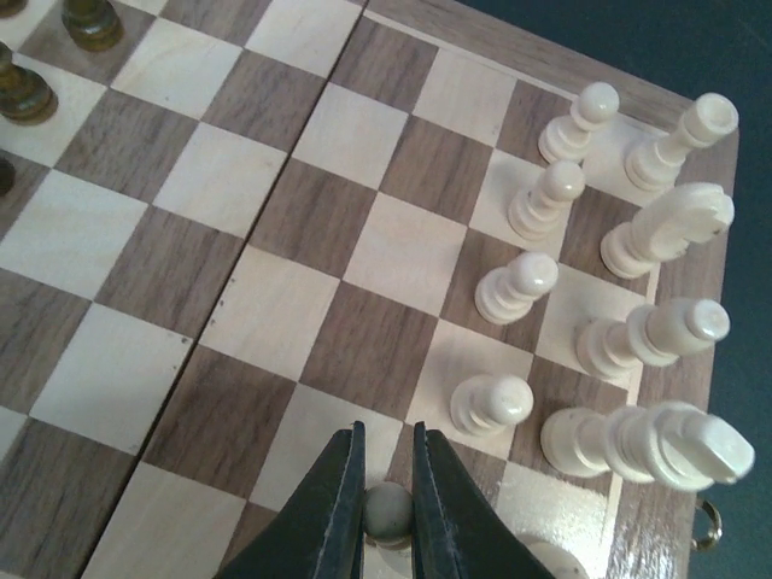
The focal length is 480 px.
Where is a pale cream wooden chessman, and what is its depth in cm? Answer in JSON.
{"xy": [695, 211], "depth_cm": 11.5}
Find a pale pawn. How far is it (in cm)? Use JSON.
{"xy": [534, 211], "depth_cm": 13.7}
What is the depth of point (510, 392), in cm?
10.3
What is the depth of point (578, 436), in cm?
11.5
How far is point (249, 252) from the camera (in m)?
0.132
